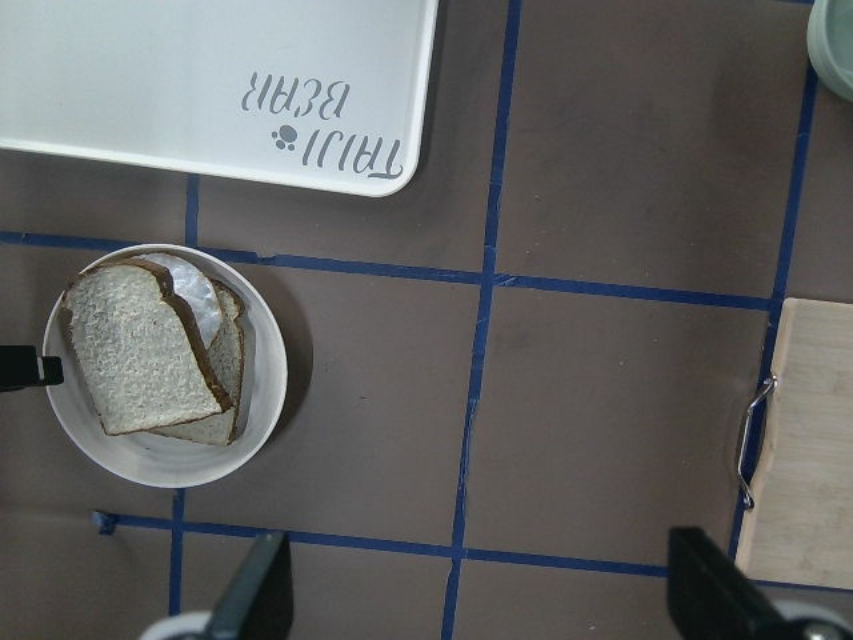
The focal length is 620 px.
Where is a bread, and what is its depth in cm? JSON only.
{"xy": [149, 376], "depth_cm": 48.6}
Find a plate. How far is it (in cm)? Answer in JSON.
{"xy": [147, 459], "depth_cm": 52.6}
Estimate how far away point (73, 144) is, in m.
0.501
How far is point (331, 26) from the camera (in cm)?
48.3
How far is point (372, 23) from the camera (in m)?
0.482
